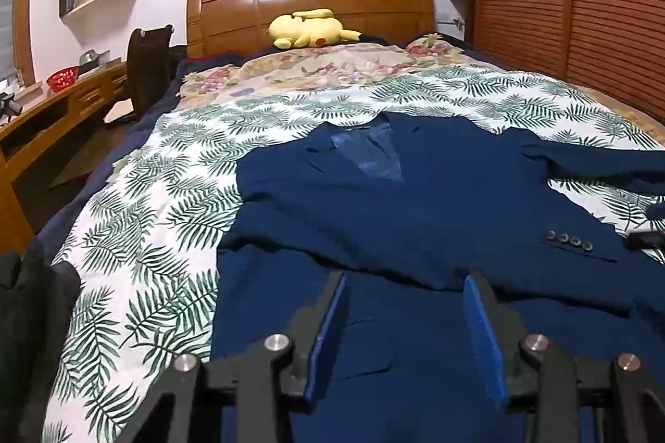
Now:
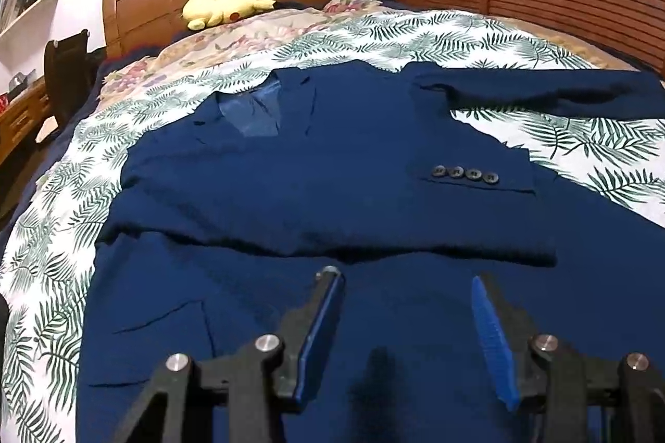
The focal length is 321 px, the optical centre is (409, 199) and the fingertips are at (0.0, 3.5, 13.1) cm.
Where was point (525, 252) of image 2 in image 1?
[609, 306]
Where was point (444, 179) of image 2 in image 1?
[553, 243]
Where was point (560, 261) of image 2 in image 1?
[632, 315]
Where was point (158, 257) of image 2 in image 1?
[304, 275]
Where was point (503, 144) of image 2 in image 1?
[592, 216]
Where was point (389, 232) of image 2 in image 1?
[513, 278]
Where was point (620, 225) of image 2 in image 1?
out of view
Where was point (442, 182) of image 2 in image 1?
[553, 245]
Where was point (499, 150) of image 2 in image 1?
[592, 222]
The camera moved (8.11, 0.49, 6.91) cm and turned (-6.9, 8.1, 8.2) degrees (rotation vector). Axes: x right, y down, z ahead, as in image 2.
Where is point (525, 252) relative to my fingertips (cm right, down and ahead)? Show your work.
Match in image 1: (609, 306)
Lens distortion: too large to triangulate
Depth ≈ 20.3 cm
Right of the camera ≈ 7.8 cm
Down from the camera ≈ 3.5 cm
Offset = (right, down, depth) − fingertips = (7.8, 3.5, 20.3) − (0.0, 3.5, 13.1) = (7.8, 0.0, 7.2) cm
Between the fingers? no
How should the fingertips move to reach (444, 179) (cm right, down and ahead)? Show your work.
Match in image 1: (553, 243)
Lens distortion: too large to triangulate
Depth ≈ 27.1 cm
Right of the camera = (x − centre x) × depth ÷ focal length = (444 − 409) × 27.1 ÷ 321 = 3.0 cm
Down from the camera = (y − centre y) × depth ÷ focal length = (179 − 199) × 27.1 ÷ 321 = -1.7 cm
Offset = (right, down, depth) − fingertips = (3.0, -1.7, 27.1) − (0.0, 3.5, 13.1) = (3.0, -5.2, 14.0) cm
Between the fingers? no
